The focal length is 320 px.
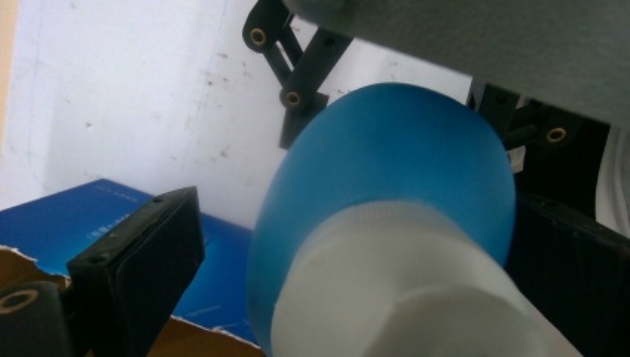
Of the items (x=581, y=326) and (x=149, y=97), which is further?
(x=149, y=97)

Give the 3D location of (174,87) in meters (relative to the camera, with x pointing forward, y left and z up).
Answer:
(0.344, 0.151, 0.098)

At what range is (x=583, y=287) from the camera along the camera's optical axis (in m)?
0.067

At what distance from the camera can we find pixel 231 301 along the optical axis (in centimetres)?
25.4

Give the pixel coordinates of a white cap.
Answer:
[401,290]

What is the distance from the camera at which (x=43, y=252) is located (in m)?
0.232

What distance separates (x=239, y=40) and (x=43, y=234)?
9.50 inches

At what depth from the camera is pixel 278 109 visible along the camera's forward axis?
34.4 cm

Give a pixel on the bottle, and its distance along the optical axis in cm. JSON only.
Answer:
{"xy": [387, 170], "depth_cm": 7.9}

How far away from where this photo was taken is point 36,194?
38.3 cm

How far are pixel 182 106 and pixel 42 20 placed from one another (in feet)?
0.539

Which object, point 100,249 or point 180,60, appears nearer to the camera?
point 100,249

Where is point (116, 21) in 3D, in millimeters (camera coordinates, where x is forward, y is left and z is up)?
(330, 205, 162)

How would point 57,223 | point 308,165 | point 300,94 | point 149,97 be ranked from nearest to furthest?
point 308,165 → point 300,94 → point 57,223 → point 149,97

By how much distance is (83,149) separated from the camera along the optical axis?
1.201 feet

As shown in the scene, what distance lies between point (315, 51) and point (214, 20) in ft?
0.901

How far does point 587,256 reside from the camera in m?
0.066

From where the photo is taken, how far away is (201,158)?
36.2 centimetres

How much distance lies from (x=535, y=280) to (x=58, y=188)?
0.469 meters
